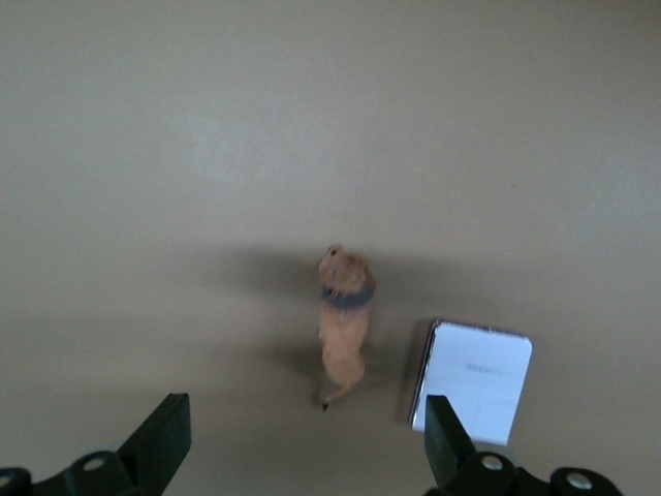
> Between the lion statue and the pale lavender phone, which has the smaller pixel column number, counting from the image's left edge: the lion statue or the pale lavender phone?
the lion statue
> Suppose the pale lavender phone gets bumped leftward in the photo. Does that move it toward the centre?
yes
